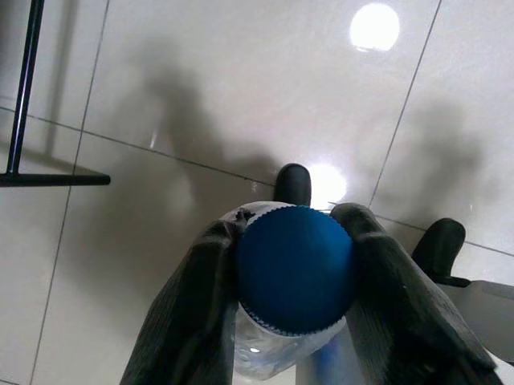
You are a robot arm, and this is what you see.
(1) I'm wondering whether the blue cap is less wide than 0.41 inches.
a) No
b) Yes
Solution: a)
(2) What's the distance from my viewpoint to the blue cap?
a) 2.9 inches
b) 1.9 inches
Solution: a)
